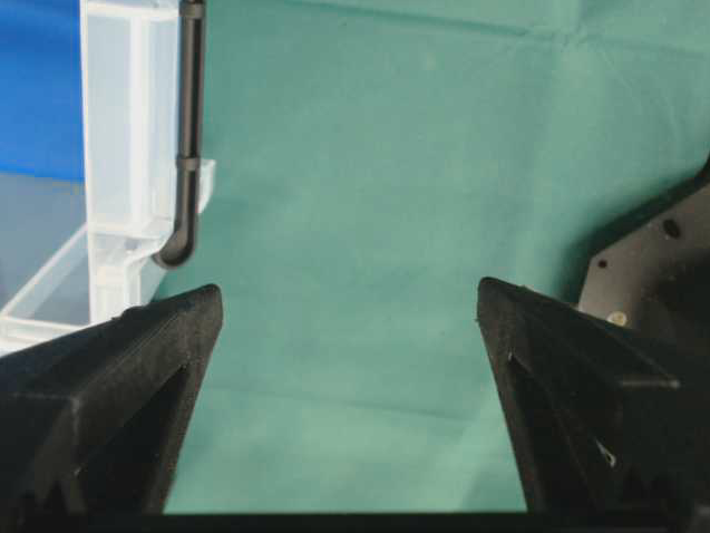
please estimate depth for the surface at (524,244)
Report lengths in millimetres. 418 millimeters
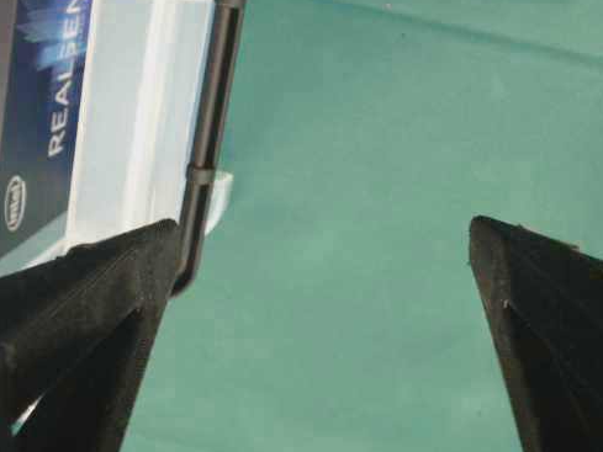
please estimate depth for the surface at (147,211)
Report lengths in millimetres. 216 millimeters
